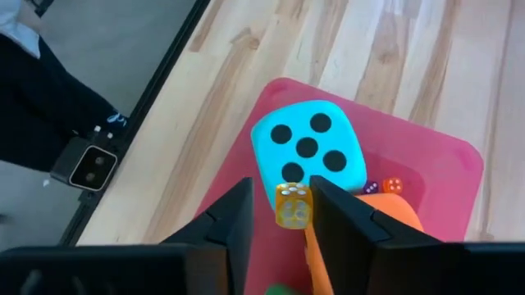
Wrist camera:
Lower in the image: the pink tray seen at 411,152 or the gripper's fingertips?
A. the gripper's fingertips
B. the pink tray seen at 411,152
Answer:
A.
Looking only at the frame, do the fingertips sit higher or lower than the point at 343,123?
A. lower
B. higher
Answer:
A.
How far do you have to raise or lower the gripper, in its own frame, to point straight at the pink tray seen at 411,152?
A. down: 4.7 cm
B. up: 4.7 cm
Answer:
A.
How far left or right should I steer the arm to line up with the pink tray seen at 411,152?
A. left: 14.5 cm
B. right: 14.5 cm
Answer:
B.
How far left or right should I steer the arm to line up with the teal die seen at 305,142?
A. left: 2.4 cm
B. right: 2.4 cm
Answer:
B.
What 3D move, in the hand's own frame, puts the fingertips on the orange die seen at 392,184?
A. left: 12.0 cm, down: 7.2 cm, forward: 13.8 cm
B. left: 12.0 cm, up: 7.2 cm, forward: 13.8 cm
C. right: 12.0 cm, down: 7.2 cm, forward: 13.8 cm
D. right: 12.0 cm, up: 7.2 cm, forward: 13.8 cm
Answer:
C.
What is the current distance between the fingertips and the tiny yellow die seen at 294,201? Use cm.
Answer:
1.2 cm
